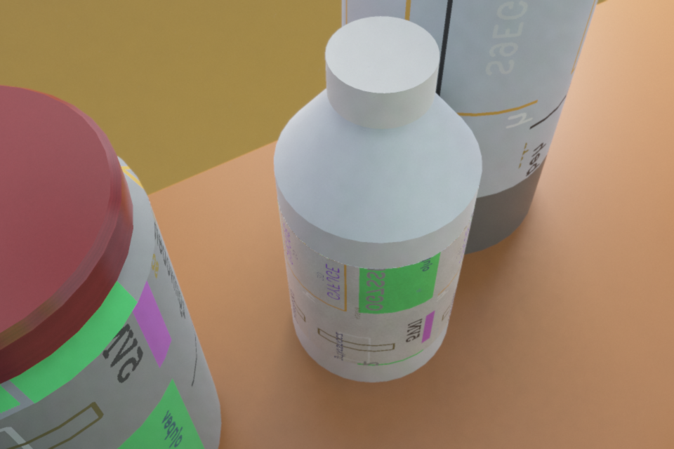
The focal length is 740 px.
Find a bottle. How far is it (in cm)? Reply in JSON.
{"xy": [375, 203], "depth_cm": 20.7}
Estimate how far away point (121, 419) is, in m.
0.185
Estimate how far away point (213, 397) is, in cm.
25.9
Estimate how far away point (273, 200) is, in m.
0.340
